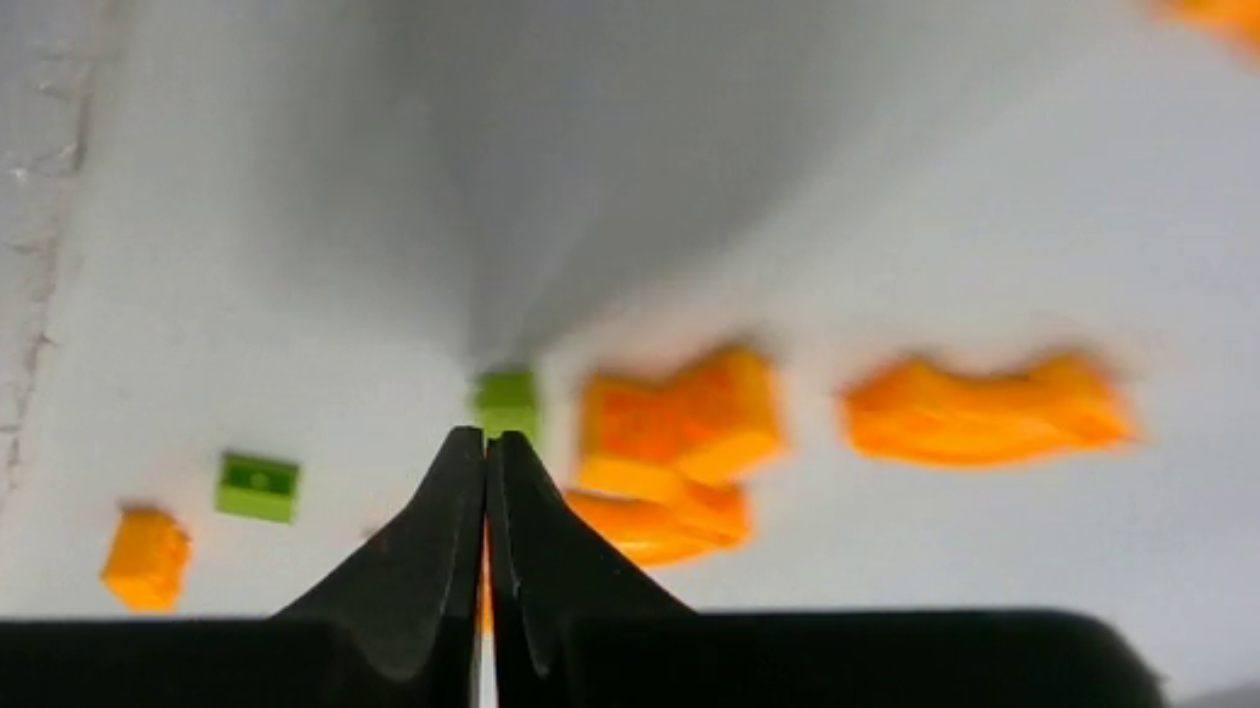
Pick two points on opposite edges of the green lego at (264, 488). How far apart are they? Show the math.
True size ≈ 1.4 cm
Edge pixels: (220, 481), (294, 494)
Size in the image = sqrt((294 - 220)^2 + (494 - 481)^2) = 75 px
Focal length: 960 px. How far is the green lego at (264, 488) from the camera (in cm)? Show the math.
Distance from the camera = focal length * true size / size in the image = 960 * 1.4 / 75 = 17.9 cm
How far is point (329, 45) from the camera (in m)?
0.113
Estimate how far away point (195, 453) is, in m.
0.186
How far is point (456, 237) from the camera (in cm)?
13.7
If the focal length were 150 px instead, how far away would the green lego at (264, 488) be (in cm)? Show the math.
Distance from the camera = focal length * true size / size in the image = 150 * 1.4 / 75 = 2.8 cm
